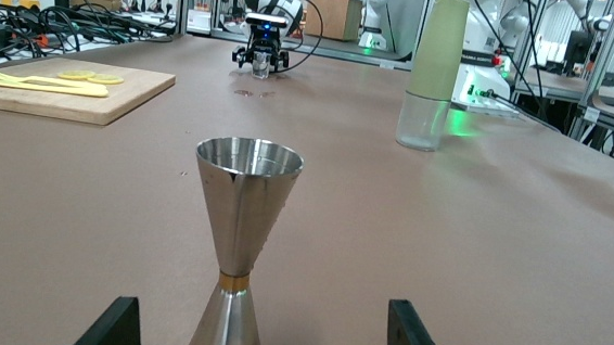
What planar move lines the claw up with the jigger, no forward motion?
Options: 0.5 inches to the left / 1.1 inches up | 0.5 inches to the left / 1.1 inches down
0.5 inches to the left / 1.1 inches up

What's the distance to the jigger from the camera position?
Options: 7.1 inches | 3.4 inches
7.1 inches

